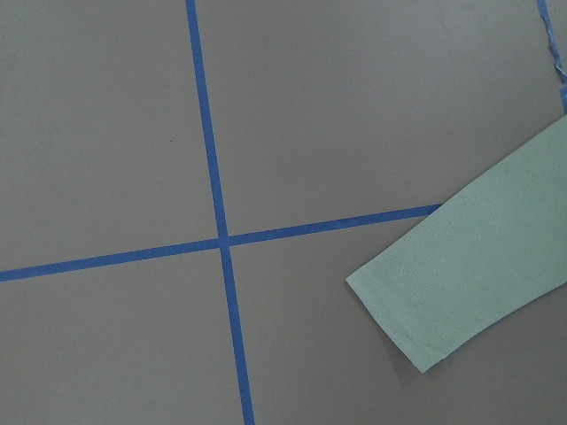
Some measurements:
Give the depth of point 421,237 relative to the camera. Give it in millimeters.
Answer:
431 millimeters
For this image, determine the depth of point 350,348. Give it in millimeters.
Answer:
415 millimeters
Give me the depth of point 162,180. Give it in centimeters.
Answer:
42.5 centimeters
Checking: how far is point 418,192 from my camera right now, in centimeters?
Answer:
43.9 centimeters
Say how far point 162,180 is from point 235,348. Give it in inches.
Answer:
7.3 inches
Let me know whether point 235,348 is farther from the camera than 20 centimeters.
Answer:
Yes
